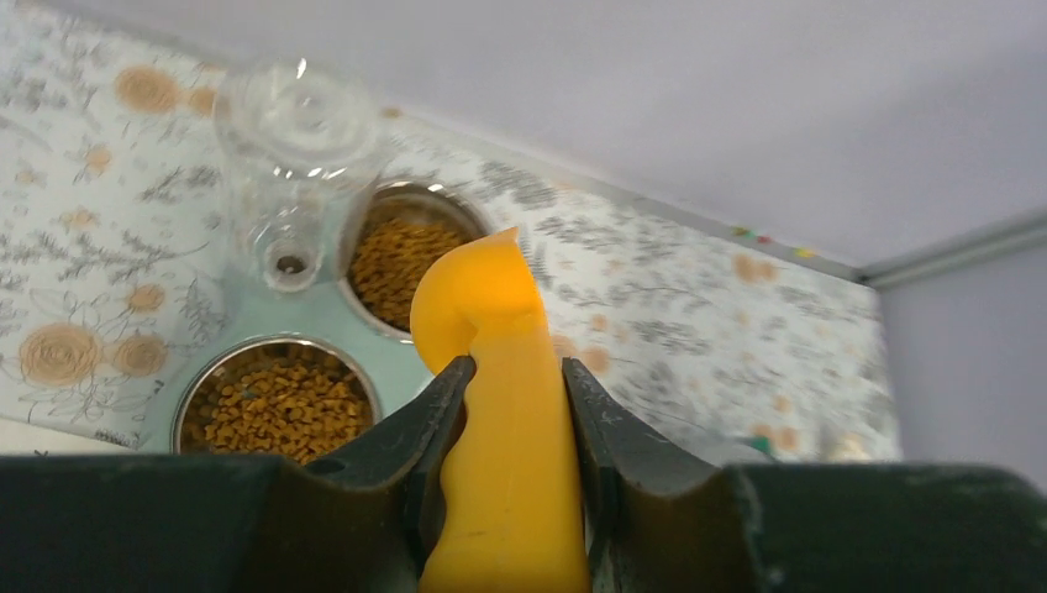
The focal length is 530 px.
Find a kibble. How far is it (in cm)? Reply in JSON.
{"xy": [278, 404], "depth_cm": 34.7}
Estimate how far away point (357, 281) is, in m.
0.40
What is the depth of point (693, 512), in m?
0.04
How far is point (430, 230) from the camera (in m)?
0.44
